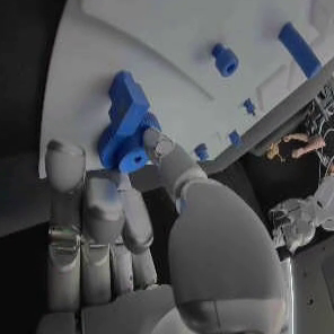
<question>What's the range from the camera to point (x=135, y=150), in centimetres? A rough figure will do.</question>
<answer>13 centimetres.</answer>
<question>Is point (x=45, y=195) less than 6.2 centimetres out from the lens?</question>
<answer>No.</answer>
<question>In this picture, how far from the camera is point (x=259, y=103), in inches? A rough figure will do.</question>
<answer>9 inches.</answer>
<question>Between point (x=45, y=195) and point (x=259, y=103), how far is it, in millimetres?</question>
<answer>340 millimetres.</answer>
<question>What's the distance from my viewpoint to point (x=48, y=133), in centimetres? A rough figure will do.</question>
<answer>8 centimetres.</answer>
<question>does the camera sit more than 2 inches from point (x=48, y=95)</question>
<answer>Yes.</answer>
